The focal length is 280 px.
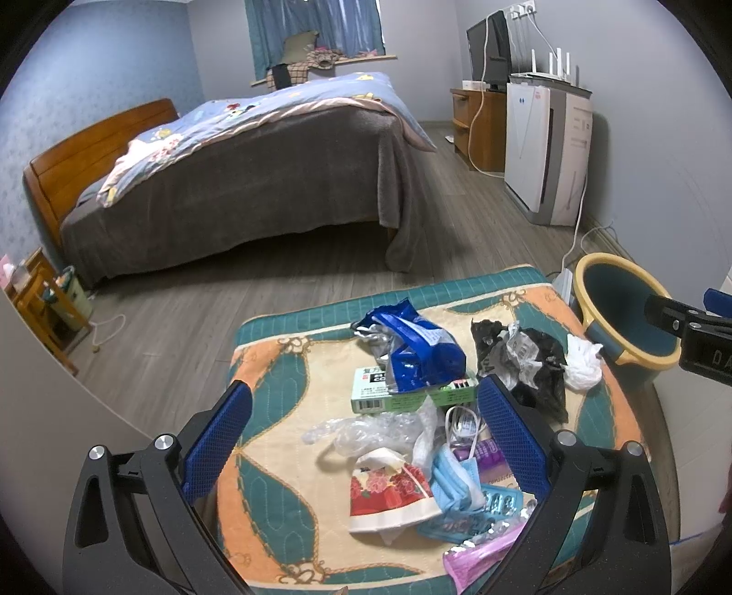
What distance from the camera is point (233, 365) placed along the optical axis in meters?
0.38

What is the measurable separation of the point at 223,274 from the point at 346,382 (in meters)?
0.84

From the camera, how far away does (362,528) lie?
18.9 cm

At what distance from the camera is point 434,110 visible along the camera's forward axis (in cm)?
256.7

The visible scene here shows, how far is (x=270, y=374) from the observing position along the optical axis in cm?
35.7

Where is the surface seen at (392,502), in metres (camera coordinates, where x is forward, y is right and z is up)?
(0.195, 0.022, -0.170)

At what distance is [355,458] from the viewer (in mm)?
269

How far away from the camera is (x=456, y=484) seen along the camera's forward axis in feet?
0.63

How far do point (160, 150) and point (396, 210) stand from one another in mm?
935

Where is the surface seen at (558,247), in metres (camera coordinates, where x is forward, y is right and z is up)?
(0.855, 0.708, 0.203)

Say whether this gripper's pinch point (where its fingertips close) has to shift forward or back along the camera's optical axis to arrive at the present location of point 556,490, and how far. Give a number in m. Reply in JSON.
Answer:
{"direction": "back", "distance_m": 0.087}

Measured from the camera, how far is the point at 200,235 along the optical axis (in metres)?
0.88

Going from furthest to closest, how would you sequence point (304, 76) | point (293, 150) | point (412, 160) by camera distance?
1. point (304, 76)
2. point (412, 160)
3. point (293, 150)

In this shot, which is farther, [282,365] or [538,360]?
[282,365]

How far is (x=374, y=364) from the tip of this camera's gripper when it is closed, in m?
0.23

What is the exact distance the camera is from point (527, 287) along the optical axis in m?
0.40

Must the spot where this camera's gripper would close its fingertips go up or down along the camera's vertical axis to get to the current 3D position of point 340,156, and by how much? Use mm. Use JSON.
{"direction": "up", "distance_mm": 427}

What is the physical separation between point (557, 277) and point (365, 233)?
2.265ft

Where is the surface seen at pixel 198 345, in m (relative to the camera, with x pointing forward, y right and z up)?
(0.726, -0.504, -0.130)

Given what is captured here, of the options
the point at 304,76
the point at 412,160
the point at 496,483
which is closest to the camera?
the point at 496,483

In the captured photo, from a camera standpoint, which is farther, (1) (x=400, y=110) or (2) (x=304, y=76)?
(2) (x=304, y=76)

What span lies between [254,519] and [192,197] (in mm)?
949

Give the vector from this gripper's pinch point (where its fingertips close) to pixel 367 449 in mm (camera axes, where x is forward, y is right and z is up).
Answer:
(114, 1, -107)

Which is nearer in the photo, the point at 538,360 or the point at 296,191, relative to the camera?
the point at 538,360

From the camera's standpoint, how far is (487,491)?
213mm

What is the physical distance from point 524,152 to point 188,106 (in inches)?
129.89

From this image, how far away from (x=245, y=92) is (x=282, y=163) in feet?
9.67
